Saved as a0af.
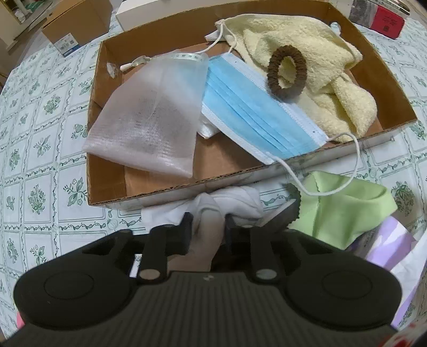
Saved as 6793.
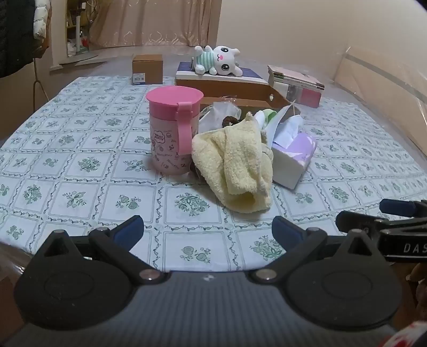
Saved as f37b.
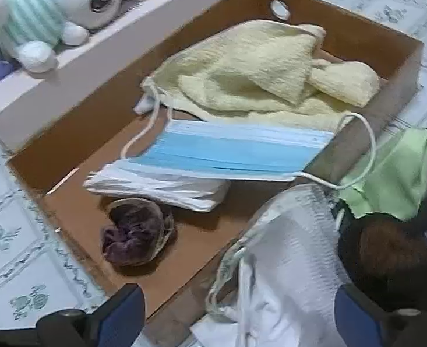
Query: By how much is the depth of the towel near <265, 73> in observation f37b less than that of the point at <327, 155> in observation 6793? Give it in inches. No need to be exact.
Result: 3 in
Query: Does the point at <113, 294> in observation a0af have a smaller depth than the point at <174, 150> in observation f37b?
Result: Yes
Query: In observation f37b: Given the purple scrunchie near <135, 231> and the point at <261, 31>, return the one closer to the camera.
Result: The purple scrunchie near <135, 231>
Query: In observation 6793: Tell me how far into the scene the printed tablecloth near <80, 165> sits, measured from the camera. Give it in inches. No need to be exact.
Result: About 13 in
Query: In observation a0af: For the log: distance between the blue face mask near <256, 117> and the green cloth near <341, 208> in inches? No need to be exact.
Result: About 4 in
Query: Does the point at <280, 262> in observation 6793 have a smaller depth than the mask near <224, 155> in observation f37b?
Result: Yes
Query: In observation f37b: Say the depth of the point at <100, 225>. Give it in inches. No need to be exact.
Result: About 15 in
